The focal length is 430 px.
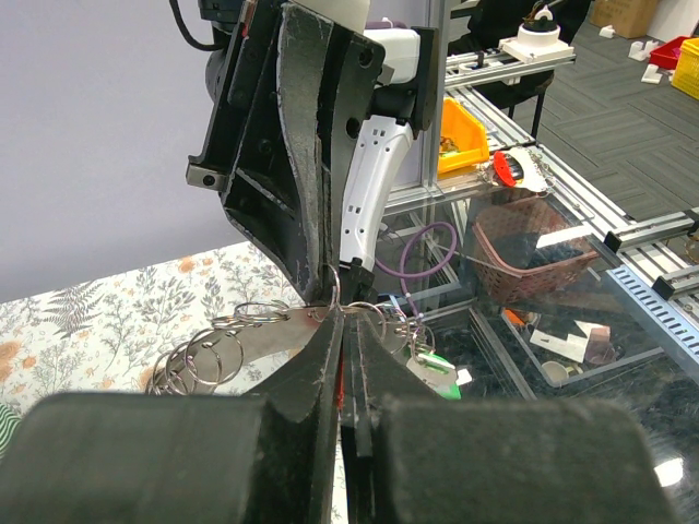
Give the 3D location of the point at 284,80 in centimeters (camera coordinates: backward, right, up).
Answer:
(-17.4, -2.8, 7.7)

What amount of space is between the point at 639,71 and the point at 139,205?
3.613 m

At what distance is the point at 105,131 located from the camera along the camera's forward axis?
2.101 ft

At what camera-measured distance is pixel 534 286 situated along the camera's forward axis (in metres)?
0.668

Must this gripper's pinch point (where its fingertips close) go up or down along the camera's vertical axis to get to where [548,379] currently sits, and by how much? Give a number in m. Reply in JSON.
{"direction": "down", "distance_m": 0.129}

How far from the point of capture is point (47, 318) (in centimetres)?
69.6

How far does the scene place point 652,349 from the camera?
0.574 metres

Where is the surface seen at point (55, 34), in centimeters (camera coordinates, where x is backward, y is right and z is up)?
(-54.4, -38.5, 30.3)

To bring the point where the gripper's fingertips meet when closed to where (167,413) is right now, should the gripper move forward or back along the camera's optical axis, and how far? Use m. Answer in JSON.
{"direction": "back", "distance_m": 0.117}

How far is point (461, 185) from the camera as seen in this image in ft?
2.838

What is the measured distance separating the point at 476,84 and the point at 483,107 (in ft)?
0.513

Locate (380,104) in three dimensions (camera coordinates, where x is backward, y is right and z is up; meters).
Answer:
(-0.541, 0.036, 0.209)

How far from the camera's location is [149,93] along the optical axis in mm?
623

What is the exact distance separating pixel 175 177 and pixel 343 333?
0.696 m

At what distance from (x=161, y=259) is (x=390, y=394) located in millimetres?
840

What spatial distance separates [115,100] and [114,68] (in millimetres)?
47

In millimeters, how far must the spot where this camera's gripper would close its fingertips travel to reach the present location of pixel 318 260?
29

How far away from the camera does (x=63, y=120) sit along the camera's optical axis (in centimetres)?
61.3

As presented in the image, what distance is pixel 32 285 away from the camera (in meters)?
0.778

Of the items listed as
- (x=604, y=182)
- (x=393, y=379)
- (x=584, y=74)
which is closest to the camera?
(x=393, y=379)

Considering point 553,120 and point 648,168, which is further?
point 553,120

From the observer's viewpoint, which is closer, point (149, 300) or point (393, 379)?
point (393, 379)

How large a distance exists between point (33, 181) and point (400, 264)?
0.600m

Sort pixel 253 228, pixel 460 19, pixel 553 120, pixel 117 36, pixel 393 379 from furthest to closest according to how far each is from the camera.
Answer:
pixel 553 120 > pixel 460 19 > pixel 117 36 > pixel 253 228 > pixel 393 379

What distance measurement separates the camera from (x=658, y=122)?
2.531 m

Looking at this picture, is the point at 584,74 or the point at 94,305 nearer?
the point at 94,305

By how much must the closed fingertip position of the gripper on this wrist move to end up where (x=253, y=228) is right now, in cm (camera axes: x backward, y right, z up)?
(-5.3, -4.3, 3.7)
